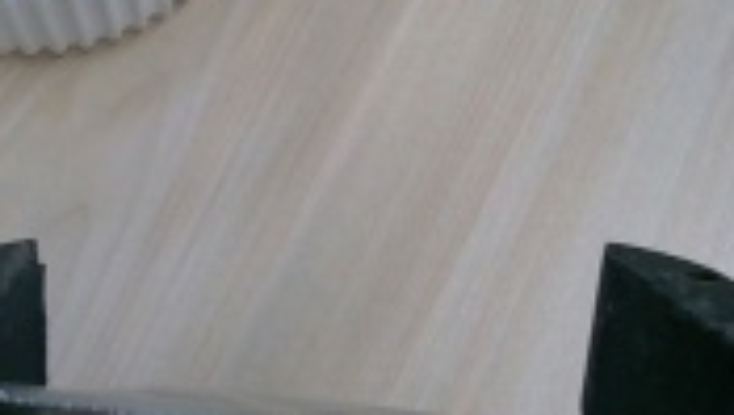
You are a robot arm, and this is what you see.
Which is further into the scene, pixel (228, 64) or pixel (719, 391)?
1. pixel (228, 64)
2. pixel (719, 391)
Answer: 1
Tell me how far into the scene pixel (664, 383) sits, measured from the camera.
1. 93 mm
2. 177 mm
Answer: 1
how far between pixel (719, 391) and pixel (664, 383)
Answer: 9 mm
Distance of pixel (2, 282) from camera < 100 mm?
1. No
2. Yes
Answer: 2
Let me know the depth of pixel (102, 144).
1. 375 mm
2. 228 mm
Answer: 2
